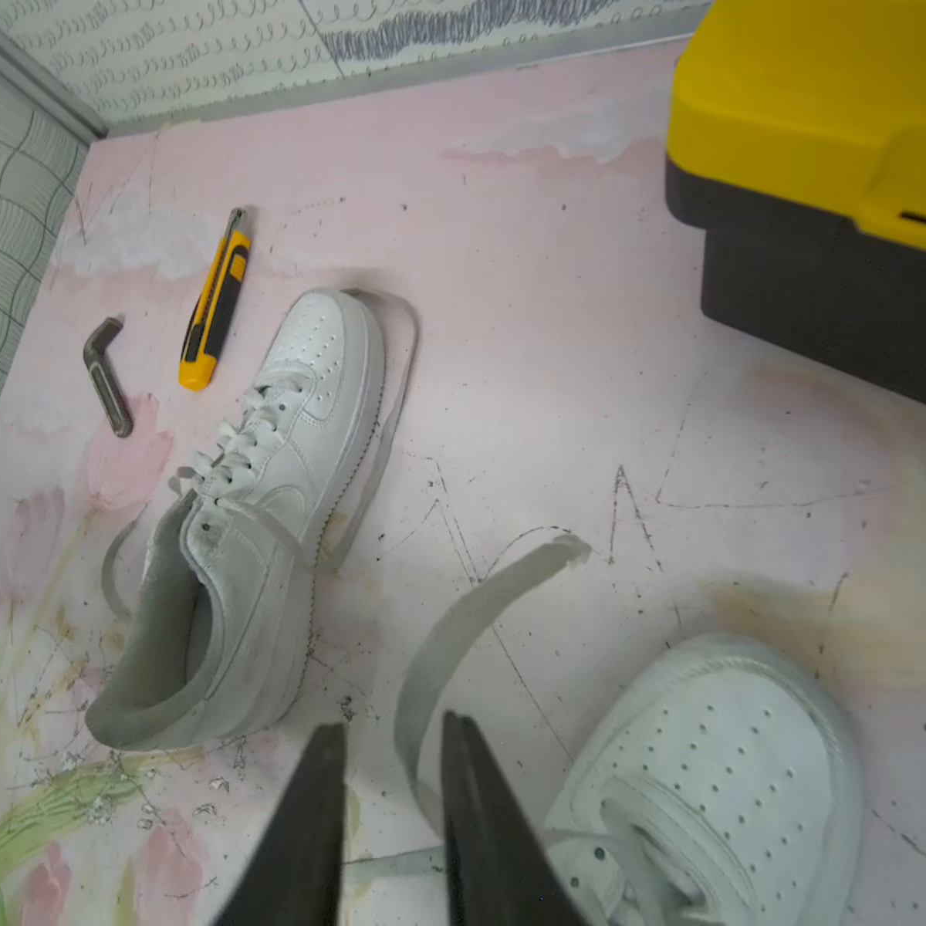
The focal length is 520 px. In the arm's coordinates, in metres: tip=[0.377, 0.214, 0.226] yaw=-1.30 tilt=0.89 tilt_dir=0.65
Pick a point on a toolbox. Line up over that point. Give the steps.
Toolbox: at (906, 120)
Where the gripper would land: (552, 686)
Gap right in the image ≈ 0.119 m
Gap up in the image ≈ 0.132 m
Image right, in the arm's axes = (cos(yaw), sin(yaw)) = (cos(-1.30), sin(-1.30)) = (0.267, -0.964)
Image up, in the arm's axes = (-sin(yaw), cos(yaw)) = (0.964, 0.267)
Move = gap right × image right + gap up × image up = 0.119 × (0.267, -0.964) + 0.132 × (0.964, 0.267) = (0.159, -0.079) m
New position = tip + move = (0.377, 0.214) + (0.159, -0.079) = (0.536, 0.135) m
Distance to move = √(0.159² + (-0.079)²) = 0.178 m
Lined up before the move (within 0.02 m)? 0.178 ≥ 0.02, so no
